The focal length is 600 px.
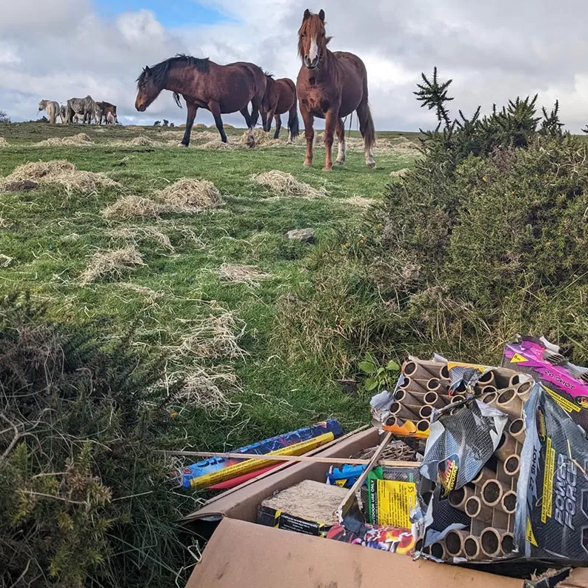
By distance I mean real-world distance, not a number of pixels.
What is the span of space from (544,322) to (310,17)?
33.5 ft

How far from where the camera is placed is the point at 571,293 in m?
3.74

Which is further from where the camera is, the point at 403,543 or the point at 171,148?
the point at 171,148

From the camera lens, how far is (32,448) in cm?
197

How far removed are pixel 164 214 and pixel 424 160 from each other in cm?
405

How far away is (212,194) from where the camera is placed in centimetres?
904

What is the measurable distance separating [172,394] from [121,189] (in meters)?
6.93

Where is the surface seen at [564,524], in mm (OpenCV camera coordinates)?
(864, 736, 1913)

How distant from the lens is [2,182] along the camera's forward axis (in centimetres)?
950

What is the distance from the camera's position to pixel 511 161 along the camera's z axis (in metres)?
4.58

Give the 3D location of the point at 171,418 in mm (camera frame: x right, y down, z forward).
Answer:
(-561, 567, 2754)

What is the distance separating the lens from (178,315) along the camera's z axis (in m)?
5.15

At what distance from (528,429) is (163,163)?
11487mm

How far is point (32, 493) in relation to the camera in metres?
1.71

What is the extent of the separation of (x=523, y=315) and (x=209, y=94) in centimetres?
1665

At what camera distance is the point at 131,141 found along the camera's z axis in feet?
56.7

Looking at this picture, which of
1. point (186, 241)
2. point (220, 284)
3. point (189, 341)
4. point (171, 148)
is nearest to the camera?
point (189, 341)

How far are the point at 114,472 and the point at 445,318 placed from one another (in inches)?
107

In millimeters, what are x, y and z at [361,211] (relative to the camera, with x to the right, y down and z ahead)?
(982, -1199, 8611)

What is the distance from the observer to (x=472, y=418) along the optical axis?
2151mm

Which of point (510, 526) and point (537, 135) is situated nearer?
point (510, 526)

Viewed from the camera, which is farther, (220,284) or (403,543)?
(220,284)

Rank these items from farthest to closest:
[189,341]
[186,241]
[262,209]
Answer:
[262,209], [186,241], [189,341]
